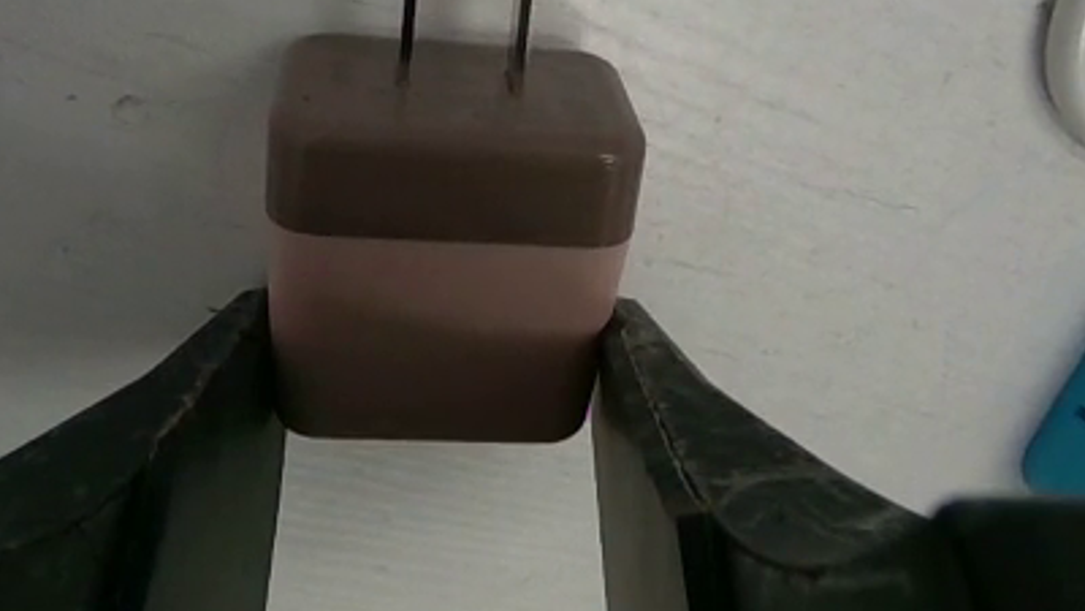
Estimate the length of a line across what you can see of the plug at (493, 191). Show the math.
Actual size ≈ 4.0 cm
Opposite edges: (266, 183), (635, 197)
Apparent size = √((635 − 266)² + (197 − 183)²) = 369 px
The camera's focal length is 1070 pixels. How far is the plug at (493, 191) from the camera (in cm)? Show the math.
Distance = focal length × actual size ÷ apparent size = 1070 × 4.0 ÷ 369 = 11.6 cm
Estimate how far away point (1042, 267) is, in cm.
17.3
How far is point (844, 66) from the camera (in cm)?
14.7
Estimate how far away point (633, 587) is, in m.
0.11
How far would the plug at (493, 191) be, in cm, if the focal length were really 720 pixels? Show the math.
Distance = focal length × actual size ÷ apparent size = 720 × 4.0 ÷ 369 = 7.8 cm
